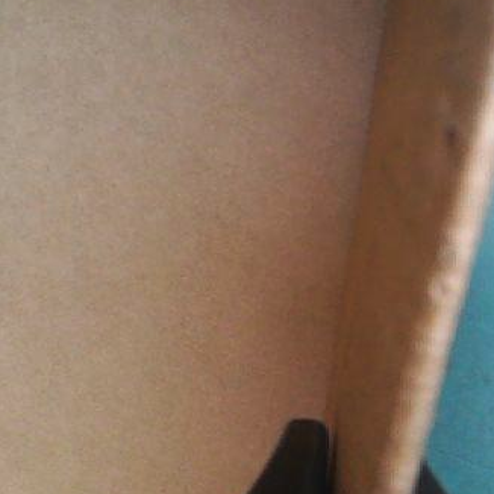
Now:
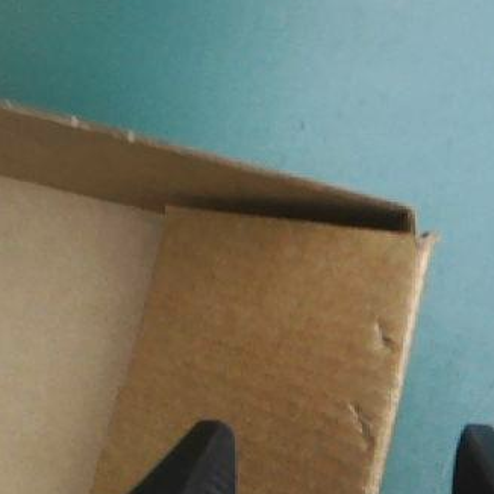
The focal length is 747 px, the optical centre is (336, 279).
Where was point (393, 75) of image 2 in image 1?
out of view
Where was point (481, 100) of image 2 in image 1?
out of view
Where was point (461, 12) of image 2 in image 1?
out of view
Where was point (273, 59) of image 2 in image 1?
out of view
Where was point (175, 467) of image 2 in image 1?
on the gripper
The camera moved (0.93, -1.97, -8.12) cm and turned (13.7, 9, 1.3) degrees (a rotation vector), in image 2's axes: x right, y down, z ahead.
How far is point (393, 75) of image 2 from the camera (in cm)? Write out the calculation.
Same point in image 1: out of view, so can't triangulate
Estimated depth ≈ 27.9 cm
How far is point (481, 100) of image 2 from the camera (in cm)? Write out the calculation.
Same point in image 1: out of view, so can't triangulate
Estimated depth ≈ 28.1 cm
